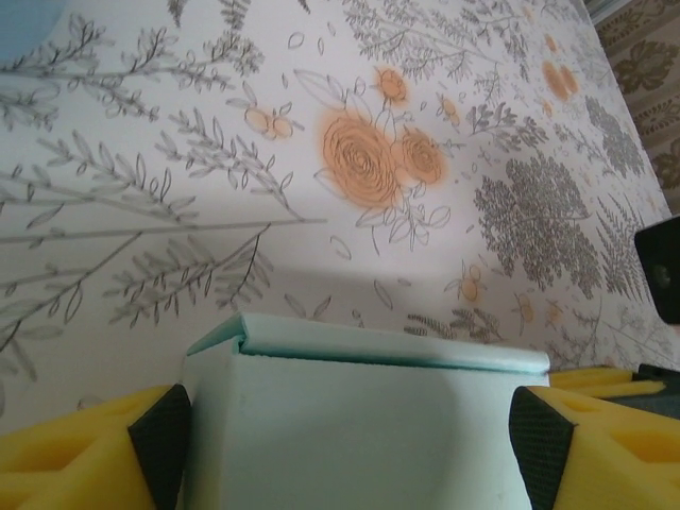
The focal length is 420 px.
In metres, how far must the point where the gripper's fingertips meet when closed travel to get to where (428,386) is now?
0.020

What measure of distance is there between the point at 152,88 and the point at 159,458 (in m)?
0.105

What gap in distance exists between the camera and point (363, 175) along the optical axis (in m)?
0.173

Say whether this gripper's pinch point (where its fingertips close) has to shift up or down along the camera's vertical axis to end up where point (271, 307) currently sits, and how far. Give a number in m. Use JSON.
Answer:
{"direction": "up", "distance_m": 0.018}

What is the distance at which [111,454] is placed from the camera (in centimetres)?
6.5

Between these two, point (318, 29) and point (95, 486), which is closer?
point (95, 486)

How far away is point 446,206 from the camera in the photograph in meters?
0.203

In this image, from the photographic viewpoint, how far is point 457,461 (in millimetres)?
100

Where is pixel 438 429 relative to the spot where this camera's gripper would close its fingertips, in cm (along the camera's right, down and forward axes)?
(2.1, 0.7, 0.5)

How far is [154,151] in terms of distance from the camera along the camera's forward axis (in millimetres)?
121

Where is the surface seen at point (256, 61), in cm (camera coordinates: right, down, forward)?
(-3.3, -7.4, 15.6)

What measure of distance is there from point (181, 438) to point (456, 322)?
126 millimetres

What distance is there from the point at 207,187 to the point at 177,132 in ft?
0.063

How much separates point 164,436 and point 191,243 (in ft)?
0.182

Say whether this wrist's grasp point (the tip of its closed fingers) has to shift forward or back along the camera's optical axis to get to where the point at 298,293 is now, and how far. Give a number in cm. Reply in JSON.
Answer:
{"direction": "forward", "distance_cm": 4.3}

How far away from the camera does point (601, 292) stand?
0.288 m

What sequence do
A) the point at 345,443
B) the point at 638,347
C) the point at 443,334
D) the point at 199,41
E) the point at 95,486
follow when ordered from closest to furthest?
the point at 95,486 < the point at 345,443 < the point at 199,41 < the point at 443,334 < the point at 638,347

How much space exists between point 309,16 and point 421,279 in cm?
12.7

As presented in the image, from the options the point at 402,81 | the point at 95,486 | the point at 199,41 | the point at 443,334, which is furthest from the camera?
the point at 402,81

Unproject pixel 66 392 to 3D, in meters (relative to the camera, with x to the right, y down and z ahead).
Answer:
(-0.062, 0.031, 0.092)

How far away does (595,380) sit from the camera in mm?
157

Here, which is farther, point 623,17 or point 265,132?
point 623,17

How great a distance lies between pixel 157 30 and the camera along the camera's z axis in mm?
134

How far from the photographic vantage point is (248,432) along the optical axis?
75 mm

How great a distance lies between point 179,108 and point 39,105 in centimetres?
3.7

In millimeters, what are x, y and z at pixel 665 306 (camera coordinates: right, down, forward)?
(132, 21, 168)

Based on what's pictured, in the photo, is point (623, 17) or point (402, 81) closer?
point (402, 81)
